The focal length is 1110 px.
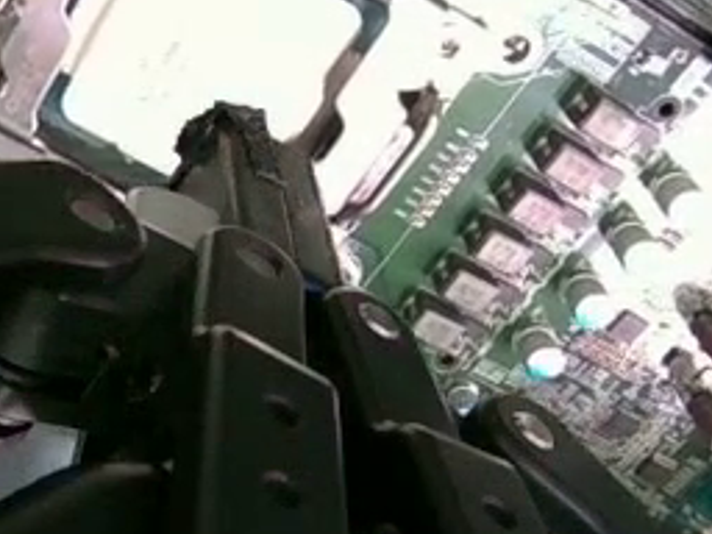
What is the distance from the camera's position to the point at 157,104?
191mm

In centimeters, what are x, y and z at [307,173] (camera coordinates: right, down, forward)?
(-0.7, -1.3, 16.1)

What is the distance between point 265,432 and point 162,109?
0.112m

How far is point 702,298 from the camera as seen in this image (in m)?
0.240

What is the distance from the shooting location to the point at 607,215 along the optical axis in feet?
0.741

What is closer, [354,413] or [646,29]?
[354,413]

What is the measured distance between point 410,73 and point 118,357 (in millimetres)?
99

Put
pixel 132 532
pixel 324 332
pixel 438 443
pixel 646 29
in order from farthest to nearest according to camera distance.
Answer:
pixel 646 29 > pixel 324 332 > pixel 438 443 > pixel 132 532

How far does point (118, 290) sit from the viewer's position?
113 mm

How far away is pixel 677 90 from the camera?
0.213 m

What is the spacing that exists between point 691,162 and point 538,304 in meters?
0.040

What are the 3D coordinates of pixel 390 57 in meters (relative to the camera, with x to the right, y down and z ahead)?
(0.005, -0.036, 0.192)

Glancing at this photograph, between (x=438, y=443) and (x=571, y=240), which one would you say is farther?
(x=571, y=240)

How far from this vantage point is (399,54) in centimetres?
19.2

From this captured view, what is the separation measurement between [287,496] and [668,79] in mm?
149

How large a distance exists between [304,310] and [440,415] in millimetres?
18

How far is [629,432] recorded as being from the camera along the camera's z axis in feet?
0.842

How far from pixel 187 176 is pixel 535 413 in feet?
0.202

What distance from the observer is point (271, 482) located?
86mm

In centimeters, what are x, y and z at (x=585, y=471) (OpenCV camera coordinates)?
(2.4, 2.2, 12.6)

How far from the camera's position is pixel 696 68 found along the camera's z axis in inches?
8.32

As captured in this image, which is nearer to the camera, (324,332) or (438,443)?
(438,443)

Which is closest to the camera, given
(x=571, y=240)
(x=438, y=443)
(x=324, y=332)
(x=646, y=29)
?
(x=438, y=443)
